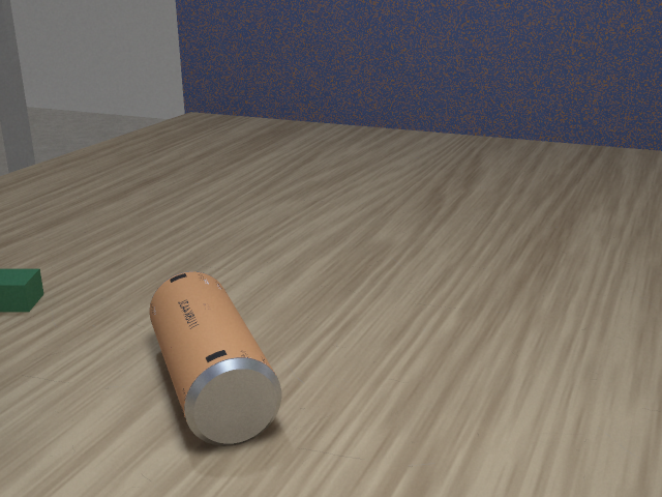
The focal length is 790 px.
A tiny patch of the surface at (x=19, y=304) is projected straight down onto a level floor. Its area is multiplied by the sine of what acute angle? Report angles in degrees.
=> 0
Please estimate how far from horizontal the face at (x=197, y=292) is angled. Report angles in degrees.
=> 1
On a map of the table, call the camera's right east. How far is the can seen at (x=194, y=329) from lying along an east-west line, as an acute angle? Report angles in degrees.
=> 70
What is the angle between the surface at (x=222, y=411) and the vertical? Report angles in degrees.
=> 0
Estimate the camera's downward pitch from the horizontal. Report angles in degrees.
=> 21
